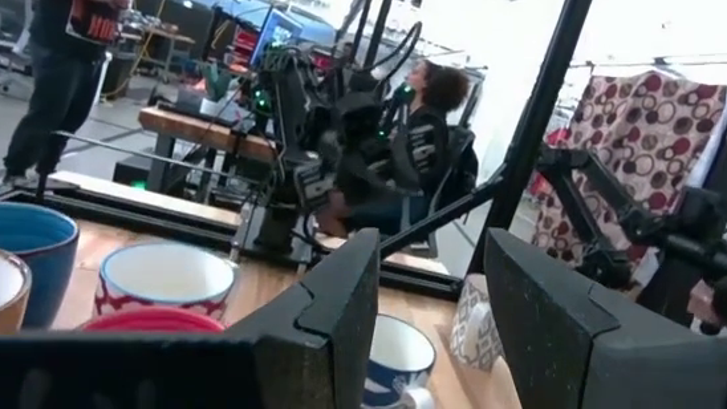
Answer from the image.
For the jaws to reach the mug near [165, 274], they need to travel 17.1 centimeters to the left, 10.9 centimeters down and 15.4 centimeters forward.
